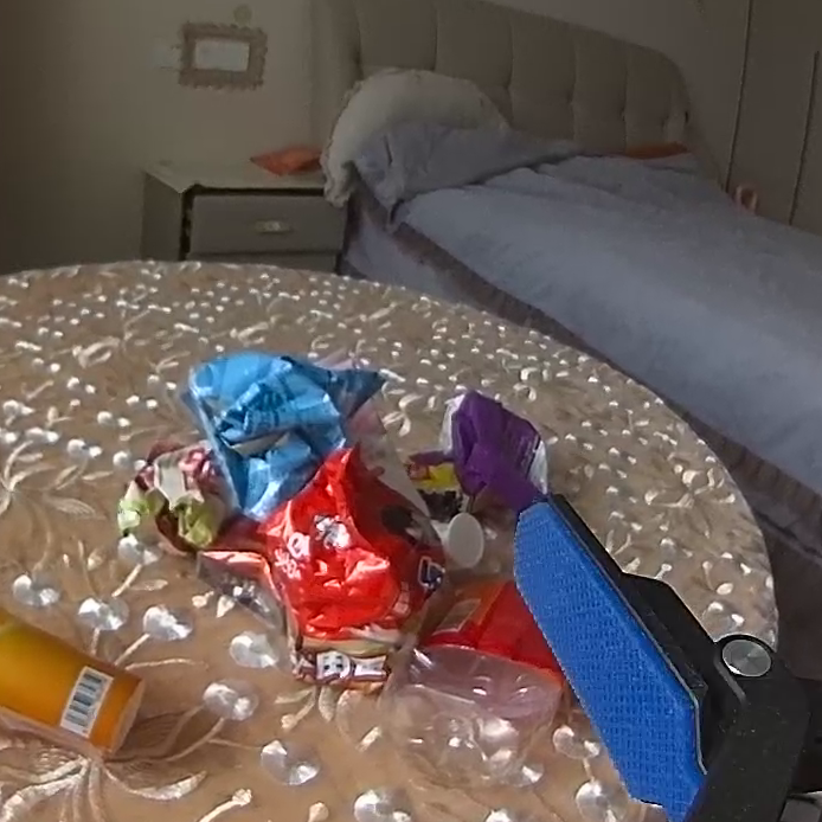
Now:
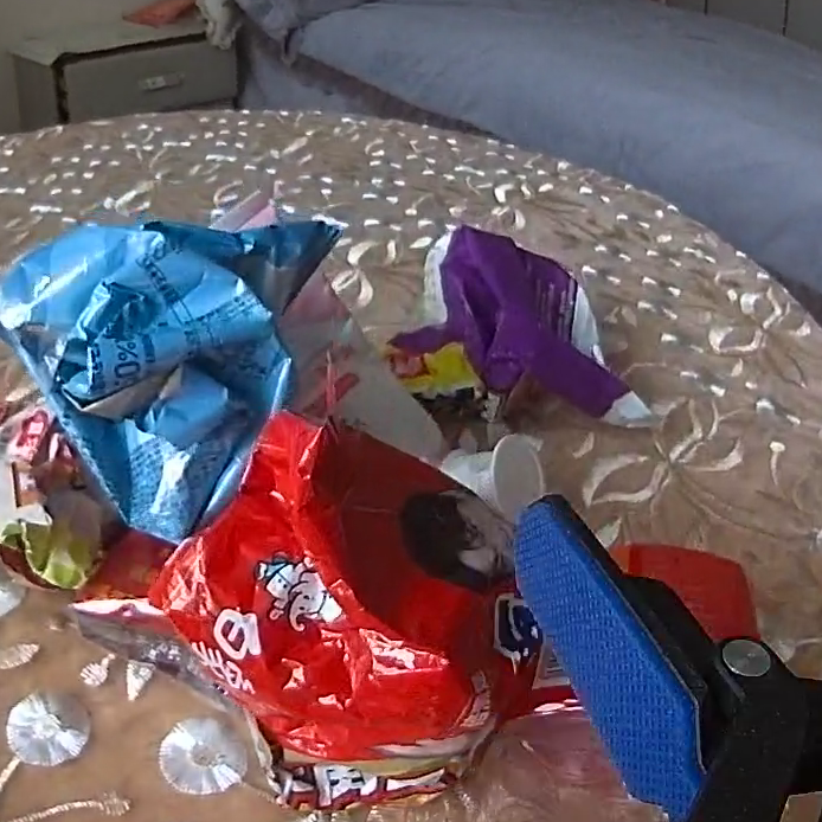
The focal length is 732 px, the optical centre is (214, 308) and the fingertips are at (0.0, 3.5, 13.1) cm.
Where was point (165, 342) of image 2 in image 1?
[284, 418]
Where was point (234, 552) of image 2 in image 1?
[304, 508]
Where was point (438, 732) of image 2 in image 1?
[383, 612]
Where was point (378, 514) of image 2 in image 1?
[372, 507]
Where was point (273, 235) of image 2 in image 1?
[348, 375]
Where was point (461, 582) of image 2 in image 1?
[403, 538]
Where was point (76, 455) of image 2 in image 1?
[219, 473]
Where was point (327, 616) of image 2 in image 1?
[342, 543]
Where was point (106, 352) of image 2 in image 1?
[252, 417]
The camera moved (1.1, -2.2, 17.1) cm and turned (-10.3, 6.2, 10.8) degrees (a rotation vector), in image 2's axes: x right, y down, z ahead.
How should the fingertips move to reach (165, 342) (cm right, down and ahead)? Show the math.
In image 1: (284, 418)
Lens distortion: small
Corrected for the turn = (284, 418) rotated by (10.3, -6.2, -10.8) degrees = (211, 279)
Shift in y = 279 − 342 = -63 px
Pixels from centre = 279 − 308 = -29 px
Depth = (focal length × move down − pixels from centre × move ahead) ÷ shift = (732 × (-2.2) − (-29) × 17.1) ÷ (-63) = (-1610.4 − (-495.9)) ÷ (-63) = -1114.5 ÷ (-63) = 17.7 cm
Right of the camera = (x − centre x) × depth ÷ focal length = (165 − 214) × 17.7 ÷ 732 = -1.2 cm
Down from the camera = (y − centre y) × depth ÷ focal length = (342 − 308) × 17.7 ÷ 732 = 0.8 cm
From the fingertips = (right, down, depth) − fingertips = (-1.2, 0.8, 17.7) − (0.0, 3.5, 13.1) = (-1.2, -2.7, 4.6) cm
Would closing now pinch that exact spot? no
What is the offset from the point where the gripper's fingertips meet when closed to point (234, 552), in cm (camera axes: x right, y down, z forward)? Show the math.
In image 1: (304, 508)
Lens distortion: small
Corrected for the turn = (304, 508) rotated by (10.3, -6.2, -10.8) degrees = (245, 359)
Shift in y = 359 − 552 = -193 px
Pixels from centre = 359 − 308 = 51 px
Depth = (focal length × move down − pixels from centre × move ahead) ÷ shift = (732 × (-2.2) − 51 × 17.1) ÷ (-193) = (-1610.4 − 872.1) ÷ (-193) = -2482.5 ÷ (-193) = 12.9 cm
Right of the camera = (x − centre x) × depth ÷ focal length = (234 − 214) × 12.9 ÷ 732 = 0.4 cm
Down from the camera = (y − centre y) × depth ÷ focal length = (552 − 308) × 12.9 ÷ 732 = 4.3 cm
From the fingertips = (right, down, depth) − fingertips = (0.4, 4.3, 12.9) − (0.0, 3.5, 13.1) = (0.4, 0.8, -0.2) cm
Would closing now pinch that exact spot? yes
